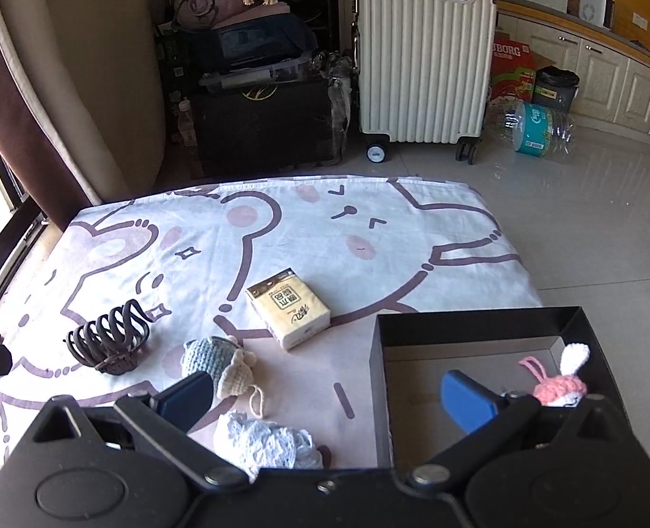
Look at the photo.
A string stretched from the spot at 568,348 to the spot at 445,319 would measure 0.126 m.
A string stretched from the spot at 478,402 to the spot at 407,69 would measure 0.897 m.
A string stretched from the spot at 64,103 to the spot at 259,9 would measure 0.577 m.
